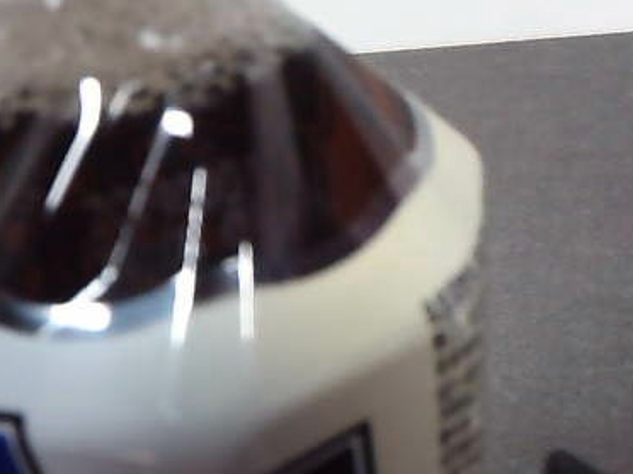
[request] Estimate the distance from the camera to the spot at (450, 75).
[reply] 53 cm
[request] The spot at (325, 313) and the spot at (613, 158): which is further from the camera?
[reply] the spot at (613, 158)
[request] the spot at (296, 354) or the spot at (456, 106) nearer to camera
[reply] the spot at (296, 354)
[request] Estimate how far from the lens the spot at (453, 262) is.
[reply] 7 cm
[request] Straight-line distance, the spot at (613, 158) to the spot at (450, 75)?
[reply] 16 cm
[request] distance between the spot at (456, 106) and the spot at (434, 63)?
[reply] 8 cm
